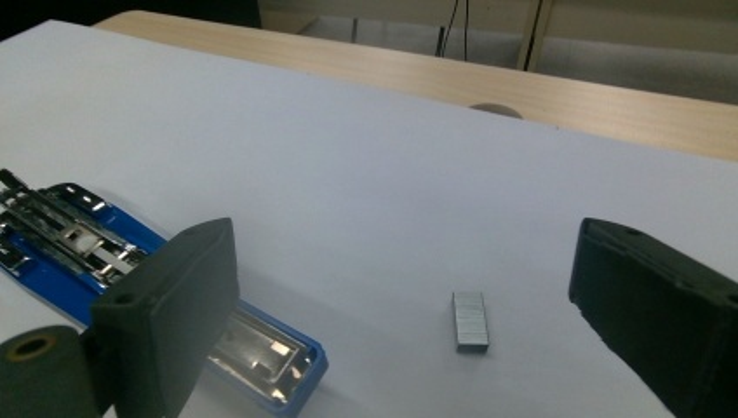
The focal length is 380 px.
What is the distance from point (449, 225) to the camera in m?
0.20

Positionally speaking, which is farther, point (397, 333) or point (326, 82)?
point (326, 82)

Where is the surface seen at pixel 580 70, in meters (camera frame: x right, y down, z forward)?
(0.668, -0.436, 1.177)

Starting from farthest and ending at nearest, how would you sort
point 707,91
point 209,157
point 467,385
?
1. point 707,91
2. point 209,157
3. point 467,385

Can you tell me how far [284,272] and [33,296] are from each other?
12.9 centimetres

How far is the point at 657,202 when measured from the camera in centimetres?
19.8

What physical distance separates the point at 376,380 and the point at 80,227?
15.6 cm

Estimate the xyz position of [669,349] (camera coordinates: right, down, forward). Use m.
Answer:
(0.055, 0.026, 0.069)

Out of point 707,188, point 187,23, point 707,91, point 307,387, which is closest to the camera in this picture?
point 307,387

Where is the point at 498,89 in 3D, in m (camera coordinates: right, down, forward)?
(0.111, -0.101, 0.318)

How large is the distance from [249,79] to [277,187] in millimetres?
142

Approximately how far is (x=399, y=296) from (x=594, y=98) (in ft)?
0.80

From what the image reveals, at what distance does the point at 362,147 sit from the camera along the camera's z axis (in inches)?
9.79

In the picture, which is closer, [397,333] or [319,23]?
[397,333]

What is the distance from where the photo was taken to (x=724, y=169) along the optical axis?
210 millimetres

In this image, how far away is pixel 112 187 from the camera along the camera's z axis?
244mm

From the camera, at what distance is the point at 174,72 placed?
0.34 m

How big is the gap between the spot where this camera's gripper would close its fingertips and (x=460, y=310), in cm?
6.8

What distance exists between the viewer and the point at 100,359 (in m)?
0.06

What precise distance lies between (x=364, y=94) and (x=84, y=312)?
221 mm

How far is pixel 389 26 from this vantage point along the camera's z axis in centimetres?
144.8

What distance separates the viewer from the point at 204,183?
0.24 metres

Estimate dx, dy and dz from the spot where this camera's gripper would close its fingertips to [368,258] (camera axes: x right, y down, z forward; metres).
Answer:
(-0.009, 0.016, 0.078)

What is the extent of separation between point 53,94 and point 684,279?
44.7 centimetres

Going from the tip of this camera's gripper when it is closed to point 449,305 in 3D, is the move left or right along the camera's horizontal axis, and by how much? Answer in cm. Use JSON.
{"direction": "right", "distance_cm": 2.8}

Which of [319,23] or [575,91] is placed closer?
[575,91]

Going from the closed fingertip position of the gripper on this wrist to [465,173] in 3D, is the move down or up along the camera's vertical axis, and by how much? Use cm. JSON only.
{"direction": "up", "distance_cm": 3.0}
